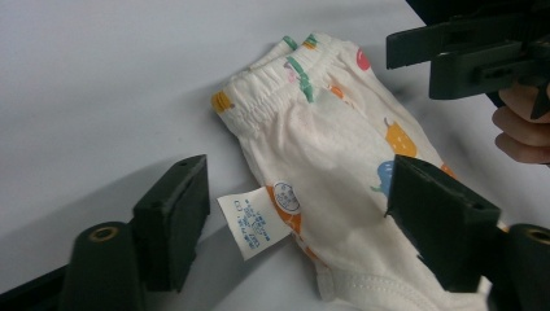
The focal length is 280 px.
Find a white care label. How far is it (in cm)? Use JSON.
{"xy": [249, 223], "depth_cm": 9.6}
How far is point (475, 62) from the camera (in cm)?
16.1
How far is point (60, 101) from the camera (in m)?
0.102
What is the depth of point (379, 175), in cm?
11.1
